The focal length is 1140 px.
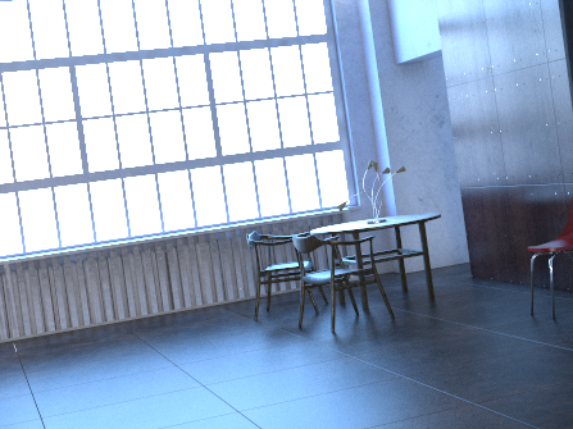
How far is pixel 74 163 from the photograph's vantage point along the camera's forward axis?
13035mm

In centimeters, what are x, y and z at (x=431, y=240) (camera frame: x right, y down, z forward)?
(175, 31, 1363)

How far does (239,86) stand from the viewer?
13512 mm

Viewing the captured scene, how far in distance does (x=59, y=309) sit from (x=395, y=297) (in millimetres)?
3735

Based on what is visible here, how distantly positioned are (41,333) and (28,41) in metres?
3.22

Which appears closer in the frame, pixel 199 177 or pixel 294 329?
pixel 294 329

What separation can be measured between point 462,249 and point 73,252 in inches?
179

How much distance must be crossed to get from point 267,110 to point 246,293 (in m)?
2.19

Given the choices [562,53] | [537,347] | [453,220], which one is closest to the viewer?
[537,347]

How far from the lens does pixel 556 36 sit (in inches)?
380

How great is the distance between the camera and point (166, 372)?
356 inches

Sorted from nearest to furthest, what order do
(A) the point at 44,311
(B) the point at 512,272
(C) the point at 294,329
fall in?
(C) the point at 294,329
(B) the point at 512,272
(A) the point at 44,311

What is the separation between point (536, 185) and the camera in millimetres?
10427

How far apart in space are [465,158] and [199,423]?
574 cm

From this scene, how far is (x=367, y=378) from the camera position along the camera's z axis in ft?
24.8

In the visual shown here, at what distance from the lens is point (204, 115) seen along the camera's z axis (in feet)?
44.0

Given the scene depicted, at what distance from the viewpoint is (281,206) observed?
44.8ft

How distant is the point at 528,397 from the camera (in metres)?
6.31

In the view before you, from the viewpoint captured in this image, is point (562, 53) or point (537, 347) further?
point (562, 53)

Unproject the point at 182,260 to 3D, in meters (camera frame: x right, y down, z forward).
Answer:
(-1.15, 0.51, 13.00)

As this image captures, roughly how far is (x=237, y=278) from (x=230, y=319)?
1564 mm

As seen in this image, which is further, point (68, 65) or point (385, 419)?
point (68, 65)

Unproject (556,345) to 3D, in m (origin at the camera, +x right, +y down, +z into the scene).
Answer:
(1.85, 0.90, 7.69)
